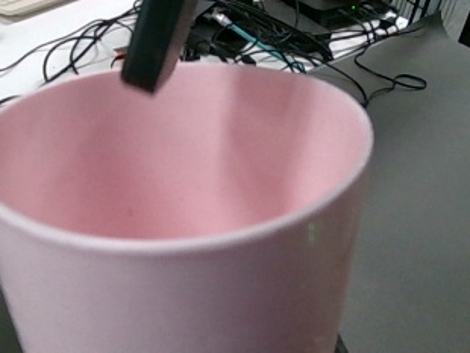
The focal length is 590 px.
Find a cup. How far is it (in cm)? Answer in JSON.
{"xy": [117, 249], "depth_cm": 7.2}
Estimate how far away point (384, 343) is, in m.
0.616
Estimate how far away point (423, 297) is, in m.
0.675
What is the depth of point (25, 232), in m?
0.077
